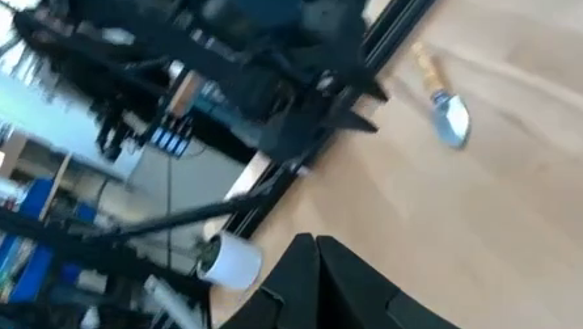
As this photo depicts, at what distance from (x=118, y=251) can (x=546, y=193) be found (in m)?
0.611

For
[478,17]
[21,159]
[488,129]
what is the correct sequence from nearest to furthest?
[488,129]
[478,17]
[21,159]

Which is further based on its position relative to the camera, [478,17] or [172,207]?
[172,207]

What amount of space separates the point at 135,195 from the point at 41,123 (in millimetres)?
1345

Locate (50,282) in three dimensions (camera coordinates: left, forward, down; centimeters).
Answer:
(185.2, 315.9, 90.5)

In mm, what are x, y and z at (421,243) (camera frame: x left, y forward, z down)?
(-128, 422, 78)

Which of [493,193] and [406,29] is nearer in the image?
[493,193]

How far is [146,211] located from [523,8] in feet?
15.363

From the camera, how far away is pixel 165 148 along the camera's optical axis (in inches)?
79.53

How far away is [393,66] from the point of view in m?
0.606

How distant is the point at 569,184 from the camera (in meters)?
0.332

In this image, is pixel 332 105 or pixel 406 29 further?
pixel 406 29

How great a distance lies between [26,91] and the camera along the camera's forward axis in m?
4.763

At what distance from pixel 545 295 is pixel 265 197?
0.450 meters

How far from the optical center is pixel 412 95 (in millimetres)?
541

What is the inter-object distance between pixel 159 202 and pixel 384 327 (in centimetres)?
468.0

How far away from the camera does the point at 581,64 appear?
0.372 m

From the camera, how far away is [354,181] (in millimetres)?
559

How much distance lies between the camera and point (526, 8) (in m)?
0.453

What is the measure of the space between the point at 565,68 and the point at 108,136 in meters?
1.947

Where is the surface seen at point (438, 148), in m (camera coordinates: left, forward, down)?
(-0.157, 0.462, -0.017)

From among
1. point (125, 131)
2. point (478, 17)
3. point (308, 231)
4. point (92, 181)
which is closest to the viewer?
point (478, 17)

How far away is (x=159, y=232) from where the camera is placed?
68.9 cm
